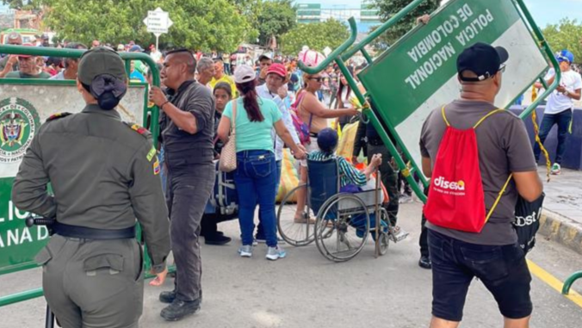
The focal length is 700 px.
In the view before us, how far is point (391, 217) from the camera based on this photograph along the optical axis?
22.7 ft

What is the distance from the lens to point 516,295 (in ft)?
10.9

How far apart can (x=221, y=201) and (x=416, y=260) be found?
1886 mm

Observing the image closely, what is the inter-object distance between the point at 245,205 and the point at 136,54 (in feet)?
6.91

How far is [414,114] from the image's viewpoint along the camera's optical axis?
554 cm

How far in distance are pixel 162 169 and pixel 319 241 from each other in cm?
157

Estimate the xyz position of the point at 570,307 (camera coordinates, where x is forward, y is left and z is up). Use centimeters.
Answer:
(528, -206, -106)

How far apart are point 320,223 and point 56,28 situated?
104 feet

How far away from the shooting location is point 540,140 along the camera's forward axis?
11.6 m

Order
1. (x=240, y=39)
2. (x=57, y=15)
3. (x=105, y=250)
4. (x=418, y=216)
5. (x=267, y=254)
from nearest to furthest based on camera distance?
(x=105, y=250)
(x=267, y=254)
(x=418, y=216)
(x=57, y=15)
(x=240, y=39)

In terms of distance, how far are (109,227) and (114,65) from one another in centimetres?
67

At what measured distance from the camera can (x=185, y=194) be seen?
483cm

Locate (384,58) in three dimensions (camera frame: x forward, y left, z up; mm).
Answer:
(5366, -706, 803)

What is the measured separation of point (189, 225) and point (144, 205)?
1.94 meters

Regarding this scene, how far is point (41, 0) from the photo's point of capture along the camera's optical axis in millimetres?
31821

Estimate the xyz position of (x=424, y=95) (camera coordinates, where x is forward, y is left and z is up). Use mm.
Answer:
(5523, -1033, 530)

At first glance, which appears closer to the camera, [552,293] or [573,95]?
[552,293]

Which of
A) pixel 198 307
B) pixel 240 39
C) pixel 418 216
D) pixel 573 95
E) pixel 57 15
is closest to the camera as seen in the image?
pixel 198 307

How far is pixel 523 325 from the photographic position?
3.37 metres

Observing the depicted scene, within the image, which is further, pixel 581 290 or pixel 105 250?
pixel 581 290

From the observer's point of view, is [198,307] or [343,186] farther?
[343,186]

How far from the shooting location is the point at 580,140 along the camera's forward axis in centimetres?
1164

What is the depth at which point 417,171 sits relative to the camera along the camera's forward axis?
18.1 ft
